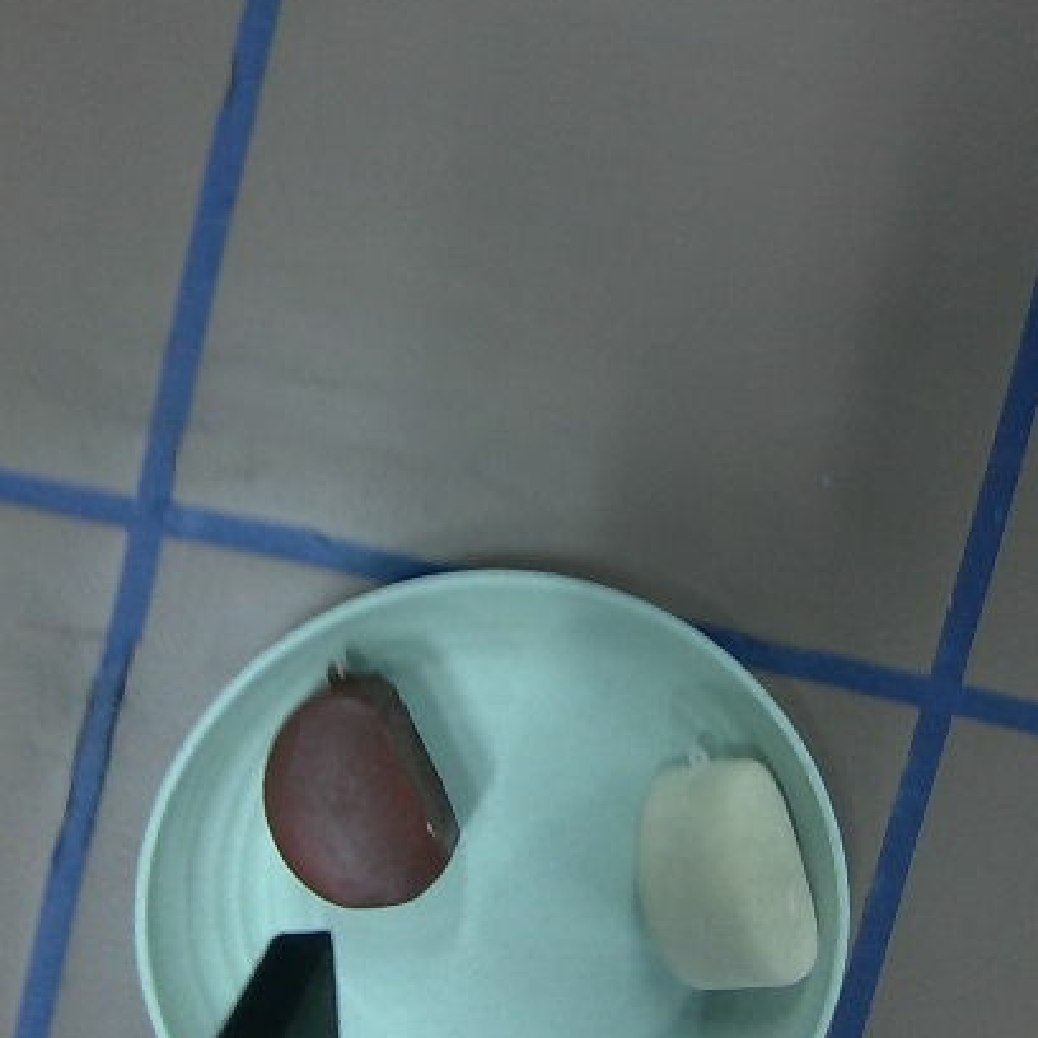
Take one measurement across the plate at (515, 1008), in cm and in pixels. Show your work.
Physical size ≈ 19.6 cm
Edge pixels: (141, 856), (843, 856)
Size in pixels = 843 - 141 = 702 px
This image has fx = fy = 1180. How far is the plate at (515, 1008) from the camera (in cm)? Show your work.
Depth = focal length × physical size / size in pixels = 1180 × 19.6 / 702 = 32.9 cm
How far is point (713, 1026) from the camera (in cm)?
35.6
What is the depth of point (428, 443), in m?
0.35
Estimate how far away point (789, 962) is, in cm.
31.8
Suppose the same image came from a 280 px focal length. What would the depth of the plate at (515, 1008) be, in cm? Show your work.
Depth = focal length × physical size / size in pixels = 280 × 19.6 / 702 = 7.8 cm
